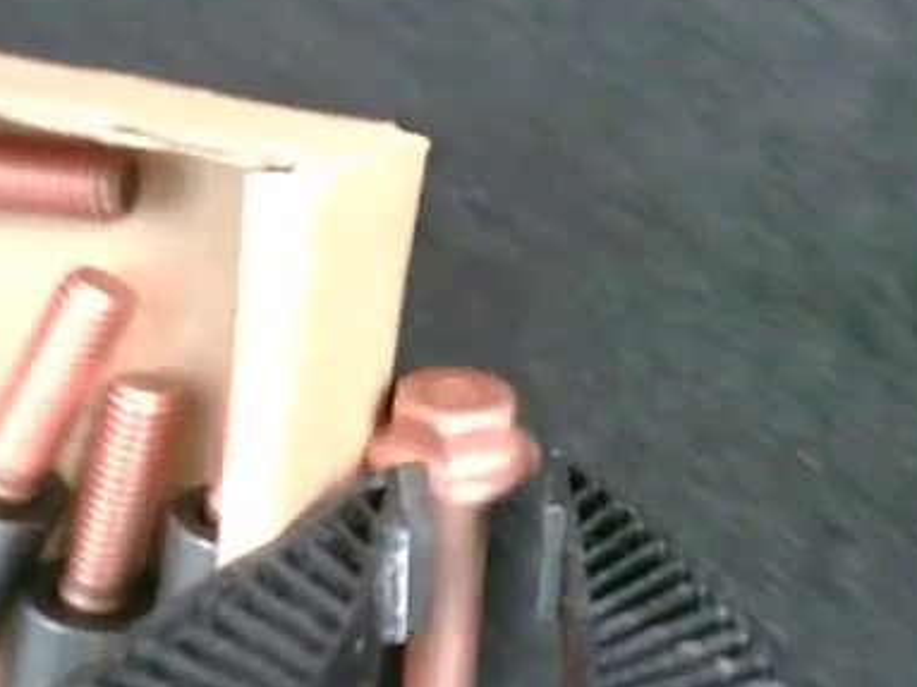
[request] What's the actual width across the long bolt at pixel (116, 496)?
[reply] Looks like 1.1 centimeters.
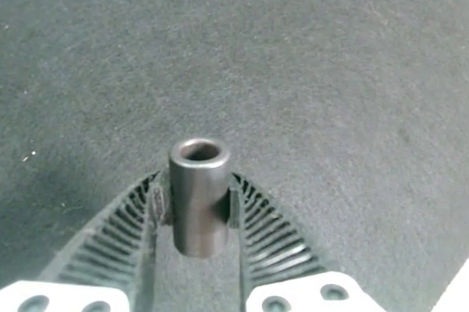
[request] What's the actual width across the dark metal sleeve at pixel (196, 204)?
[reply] Looks like 1.8 centimeters.
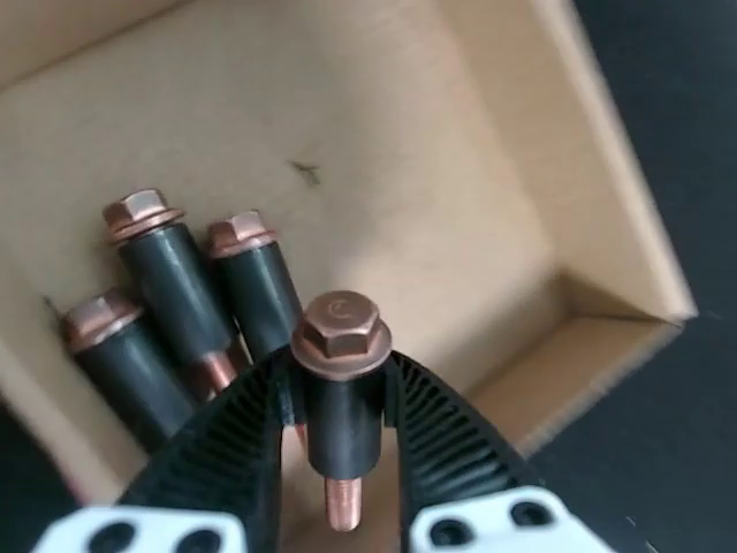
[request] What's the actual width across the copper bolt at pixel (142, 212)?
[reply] Looks like 1.2 centimeters.
